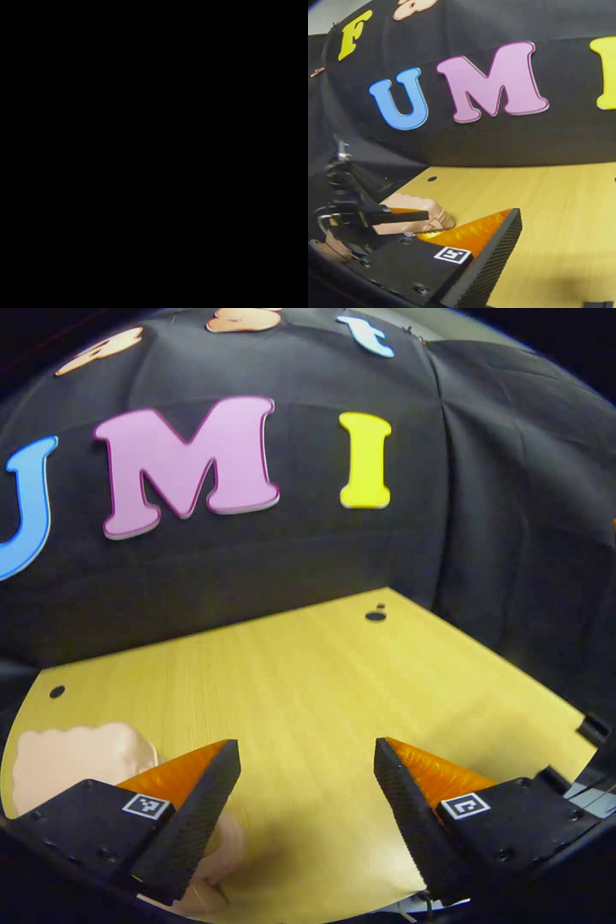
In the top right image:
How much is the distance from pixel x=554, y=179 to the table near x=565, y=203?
15.7 centimeters
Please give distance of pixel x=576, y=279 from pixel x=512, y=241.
35.8 centimeters
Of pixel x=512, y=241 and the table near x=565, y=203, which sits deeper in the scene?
the table near x=565, y=203
